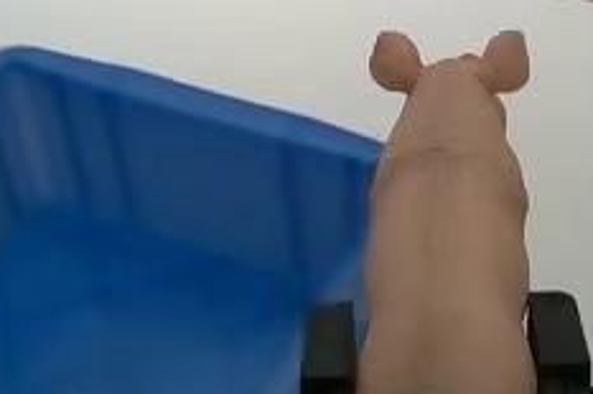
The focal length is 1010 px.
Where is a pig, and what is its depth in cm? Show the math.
Pixel: (449, 369)
Opposite edges: (367, 284), (528, 284)
Span in pixels = 528 - 367 = 161 px
Real span ≈ 2.6 cm
Distance from the camera = focal length · real span / span in pixels = 1010 · 2.6 / 161 = 16.3 cm
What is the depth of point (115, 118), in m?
0.367
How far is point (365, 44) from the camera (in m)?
0.510
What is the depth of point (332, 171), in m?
0.343
